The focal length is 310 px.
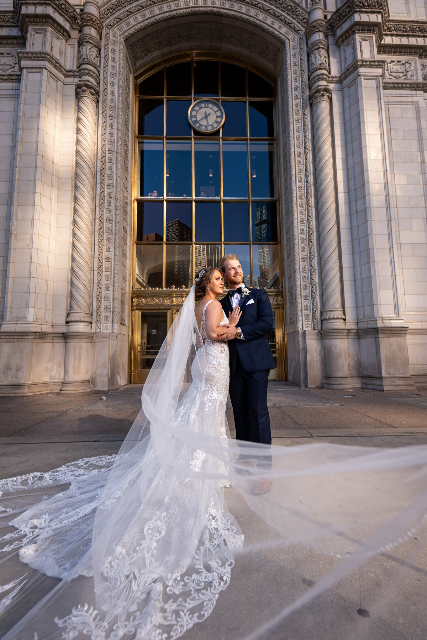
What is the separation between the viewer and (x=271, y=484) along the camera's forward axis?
217cm

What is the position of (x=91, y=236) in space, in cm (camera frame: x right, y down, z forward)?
(-357, -245, 923)

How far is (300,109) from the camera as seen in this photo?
992 centimetres

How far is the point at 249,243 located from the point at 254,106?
5.41m

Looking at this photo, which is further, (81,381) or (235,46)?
(235,46)

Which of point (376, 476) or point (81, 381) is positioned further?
point (81, 381)

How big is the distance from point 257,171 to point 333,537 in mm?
12054

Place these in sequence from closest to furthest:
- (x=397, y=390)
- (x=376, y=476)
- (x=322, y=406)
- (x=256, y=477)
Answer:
(x=256, y=477) < (x=376, y=476) < (x=322, y=406) < (x=397, y=390)

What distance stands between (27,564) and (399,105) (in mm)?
13296

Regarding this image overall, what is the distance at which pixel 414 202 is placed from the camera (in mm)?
9492

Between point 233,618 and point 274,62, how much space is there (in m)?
14.6

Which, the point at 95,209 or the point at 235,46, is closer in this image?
the point at 95,209

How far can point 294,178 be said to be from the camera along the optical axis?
976 cm

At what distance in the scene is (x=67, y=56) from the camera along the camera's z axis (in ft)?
31.5

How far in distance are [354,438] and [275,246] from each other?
8.56 m

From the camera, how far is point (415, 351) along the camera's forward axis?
9.05m

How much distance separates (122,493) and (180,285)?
29.7 feet

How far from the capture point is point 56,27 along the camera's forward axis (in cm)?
929

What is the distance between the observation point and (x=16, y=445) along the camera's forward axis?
3.95 m

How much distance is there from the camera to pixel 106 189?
948cm

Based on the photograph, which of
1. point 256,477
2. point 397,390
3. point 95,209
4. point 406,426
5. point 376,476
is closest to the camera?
point 256,477

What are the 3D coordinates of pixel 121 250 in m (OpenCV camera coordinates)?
(-2.90, -2.20, 9.94)

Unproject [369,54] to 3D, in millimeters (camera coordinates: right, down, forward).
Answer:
(4640, -7898, 9344)
